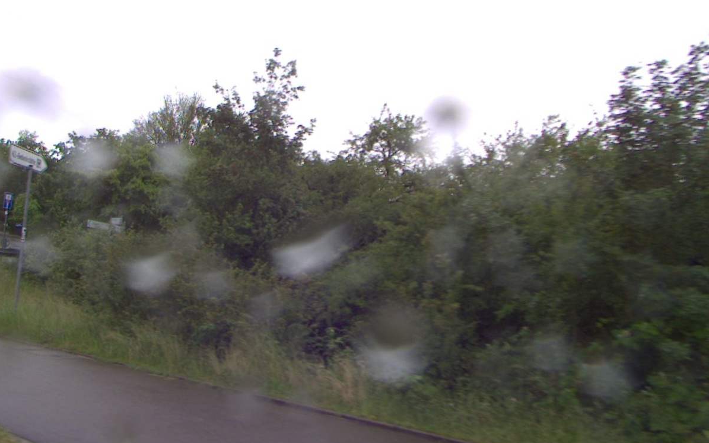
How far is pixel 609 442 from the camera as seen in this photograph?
621 centimetres

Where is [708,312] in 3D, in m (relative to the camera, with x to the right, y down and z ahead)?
(3.53, 0.90, 6.31)

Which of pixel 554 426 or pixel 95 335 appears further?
pixel 95 335

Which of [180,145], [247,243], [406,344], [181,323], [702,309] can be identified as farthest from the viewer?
[180,145]

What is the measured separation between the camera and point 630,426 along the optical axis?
6.44 m

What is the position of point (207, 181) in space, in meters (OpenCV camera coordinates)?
(-3.11, -0.82, 12.23)

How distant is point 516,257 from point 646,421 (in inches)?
93.7

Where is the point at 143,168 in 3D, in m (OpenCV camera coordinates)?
(-10.16, -2.48, 27.49)

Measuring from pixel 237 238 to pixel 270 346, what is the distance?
415 centimetres

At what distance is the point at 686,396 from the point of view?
6.40 metres

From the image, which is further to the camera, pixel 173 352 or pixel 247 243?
pixel 247 243

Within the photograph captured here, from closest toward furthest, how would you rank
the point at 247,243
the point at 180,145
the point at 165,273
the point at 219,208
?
the point at 165,273 < the point at 247,243 < the point at 219,208 < the point at 180,145

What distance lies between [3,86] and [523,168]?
6.72 metres

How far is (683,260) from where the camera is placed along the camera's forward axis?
749 cm

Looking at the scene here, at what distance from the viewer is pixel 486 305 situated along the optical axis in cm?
912

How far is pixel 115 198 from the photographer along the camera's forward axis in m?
24.6

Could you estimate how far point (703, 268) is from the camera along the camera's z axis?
835cm

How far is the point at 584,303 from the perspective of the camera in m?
7.44

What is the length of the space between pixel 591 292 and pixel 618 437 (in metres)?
2.57

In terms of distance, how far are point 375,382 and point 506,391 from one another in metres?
1.60

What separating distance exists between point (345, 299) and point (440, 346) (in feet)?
8.74

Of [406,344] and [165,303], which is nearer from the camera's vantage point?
[406,344]

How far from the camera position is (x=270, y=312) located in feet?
28.1
